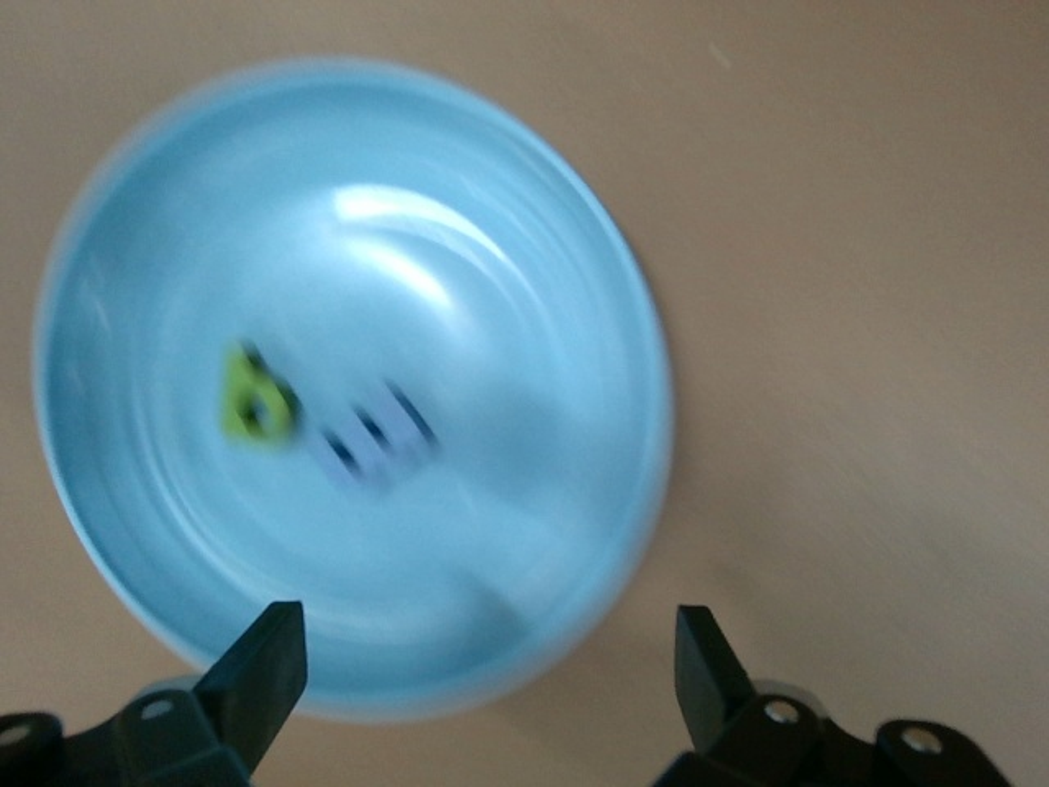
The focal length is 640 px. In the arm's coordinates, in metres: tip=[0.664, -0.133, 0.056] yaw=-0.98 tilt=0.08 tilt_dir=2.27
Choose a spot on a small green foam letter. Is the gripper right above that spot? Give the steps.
Small green foam letter: at (259, 409)
Spot straight below the gripper: (509, 575)
Error right in the picture ≈ -0.084 m
Error up in the picture ≈ 0.055 m
Picture right, in the arm's axes = (cos(yaw), sin(yaw)) = (cos(-0.98), sin(-0.98)) = (0.557, -0.830)
Picture up, in the arm's axes = (-sin(yaw), cos(yaw)) = (0.830, 0.557)
Move = error right * picture right + error up * picture up = -0.084 * (0.557, -0.830) + 0.055 * (0.830, 0.557) = (-0.001, 0.100) m
New position = tip + move = (0.664, -0.133) + (-0.001, 0.100) = (0.663, -0.033) m
Distance to move = sqrt((-0.001)^2 + 0.100^2) = 0.100 m
Lined up (within 0.02 m)? 0.100 >= 0.02, so no
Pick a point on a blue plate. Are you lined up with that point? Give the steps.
Blue plate: at (351, 353)
Spot straight below the gripper: (509, 575)
Error right in the picture ≈ -0.053 m
Error up in the picture ≈ 0.074 m
Picture right, in the arm's axes = (cos(yaw), sin(yaw)) = (cos(-0.98), sin(-0.98)) = (0.557, -0.830)
Picture up, in the arm's axes = (-sin(yaw), cos(yaw)) = (0.830, 0.557)
Move = error right * picture right + error up * picture up = -0.053 * (0.557, -0.830) + 0.074 * (0.830, 0.557) = (0.032, 0.085) m
New position = tip + move = (0.664, -0.133) + (0.032, 0.085) = (0.696, -0.048) m
Distance to move = sqrt(0.032^2 + 0.085^2) = 0.091 m
Lined up (within 0.02 m)? 0.091 >= 0.02, so no
